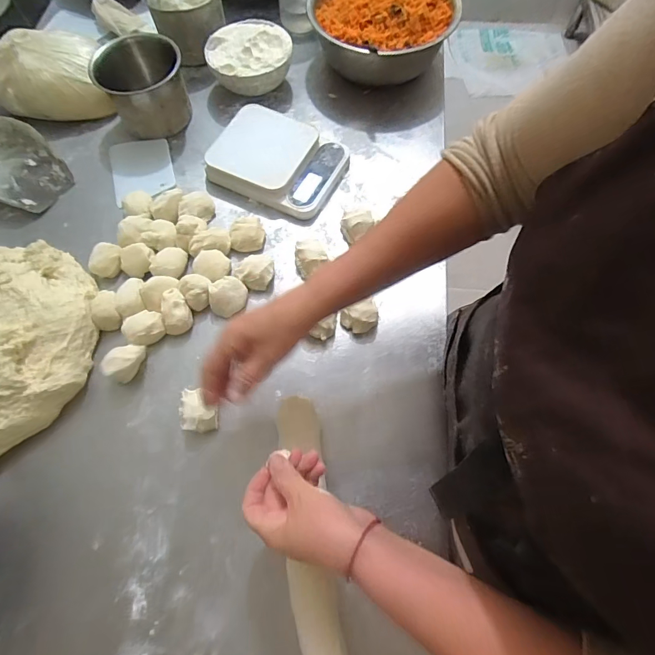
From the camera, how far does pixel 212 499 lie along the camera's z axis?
1.503 feet

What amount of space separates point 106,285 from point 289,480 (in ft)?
1.34

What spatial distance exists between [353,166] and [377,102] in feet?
0.48

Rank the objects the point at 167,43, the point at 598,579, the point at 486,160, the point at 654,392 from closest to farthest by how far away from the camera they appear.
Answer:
the point at 654,392, the point at 598,579, the point at 486,160, the point at 167,43

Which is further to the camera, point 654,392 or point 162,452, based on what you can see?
point 162,452

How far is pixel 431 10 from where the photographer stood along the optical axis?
2.155 feet

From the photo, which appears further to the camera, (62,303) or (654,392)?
(62,303)

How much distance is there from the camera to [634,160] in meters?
0.18

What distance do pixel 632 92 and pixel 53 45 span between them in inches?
32.53

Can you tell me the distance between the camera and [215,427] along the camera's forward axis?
0.48 m

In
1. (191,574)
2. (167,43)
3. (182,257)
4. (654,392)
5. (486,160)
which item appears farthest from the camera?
(167,43)

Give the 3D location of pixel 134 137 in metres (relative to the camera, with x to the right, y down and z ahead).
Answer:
(-0.328, -0.323, 0.687)

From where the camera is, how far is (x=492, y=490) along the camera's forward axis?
1.000 ft

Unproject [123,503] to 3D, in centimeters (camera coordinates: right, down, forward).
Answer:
(-23.3, 20.1, 46.3)

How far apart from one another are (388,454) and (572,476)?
1.015ft

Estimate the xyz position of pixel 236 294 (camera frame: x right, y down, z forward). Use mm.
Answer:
(-121, -44, 538)

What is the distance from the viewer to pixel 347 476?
474 mm

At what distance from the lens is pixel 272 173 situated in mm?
605

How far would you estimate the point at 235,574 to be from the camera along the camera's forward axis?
433 millimetres

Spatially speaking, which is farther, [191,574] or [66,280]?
[66,280]

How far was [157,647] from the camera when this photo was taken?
41.3 cm

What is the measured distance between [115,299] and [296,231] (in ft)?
0.87

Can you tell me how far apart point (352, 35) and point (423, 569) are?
0.74 m
